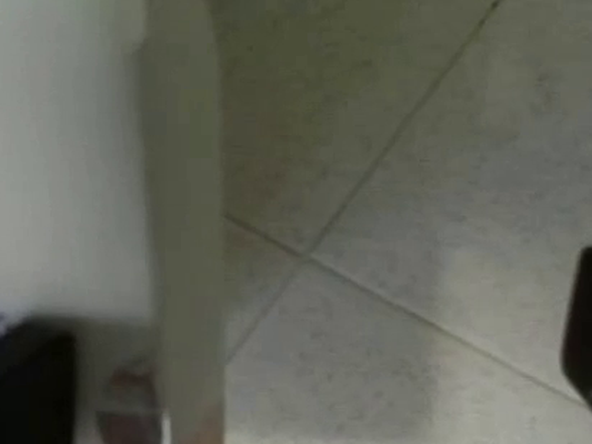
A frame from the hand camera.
quick q: the pale worktop at <479, 125> under 19 centimetres from the cam? Reply YES or NO. Answer: NO.
Calculate the distance from the point at <257, 224> to the pale worktop at <479, 125>. [centimetres] No need to be exact. Don't use digits. Answer: Six centimetres.
Estimate the distance from the camera to the point at <427, 105>. [centimetres] No need to be exact. Don't use digits. Answer: Twenty-six centimetres.
Depth to the point at <71, 263>, please. [centimetres] No need to be exact. Don't use digits. Answer: Thirteen centimetres.
Note to self: check how much farther the point at <427, 354> is from the camera than the point at <117, 437>. [centimetres] No need to be exact. Don't use digits. Answer: Fourteen centimetres.
